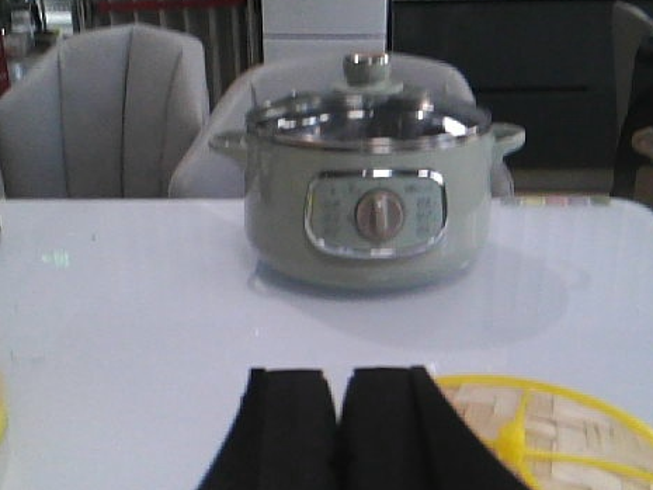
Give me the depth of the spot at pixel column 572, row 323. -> 58.2cm
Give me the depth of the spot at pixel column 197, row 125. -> 138.5cm
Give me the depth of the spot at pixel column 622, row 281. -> 66.0cm
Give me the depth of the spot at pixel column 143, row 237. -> 77.7cm
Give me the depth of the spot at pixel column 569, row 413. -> 41.3cm
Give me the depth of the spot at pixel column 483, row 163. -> 62.6cm
